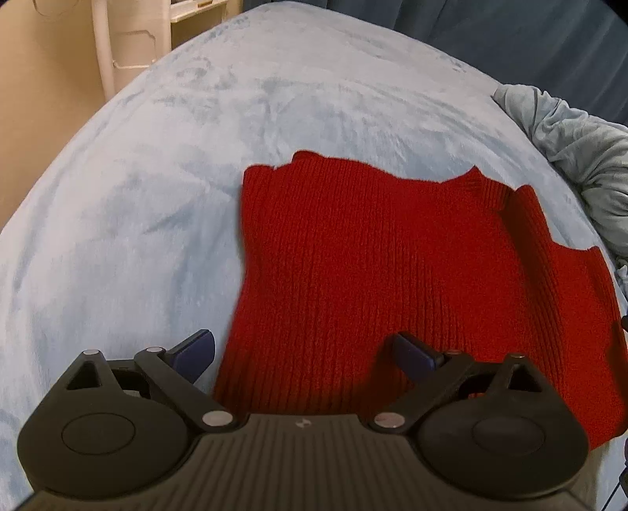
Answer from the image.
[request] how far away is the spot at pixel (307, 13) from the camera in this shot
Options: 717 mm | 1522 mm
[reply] 717 mm
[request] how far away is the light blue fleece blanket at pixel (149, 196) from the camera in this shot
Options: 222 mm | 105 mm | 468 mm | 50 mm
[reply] 222 mm
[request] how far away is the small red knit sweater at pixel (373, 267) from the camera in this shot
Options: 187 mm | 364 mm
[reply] 187 mm
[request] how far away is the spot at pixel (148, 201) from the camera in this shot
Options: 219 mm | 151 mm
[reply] 219 mm
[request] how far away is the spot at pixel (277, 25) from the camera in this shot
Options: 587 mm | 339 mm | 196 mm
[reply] 587 mm
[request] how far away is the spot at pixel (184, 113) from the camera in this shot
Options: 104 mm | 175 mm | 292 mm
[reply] 292 mm
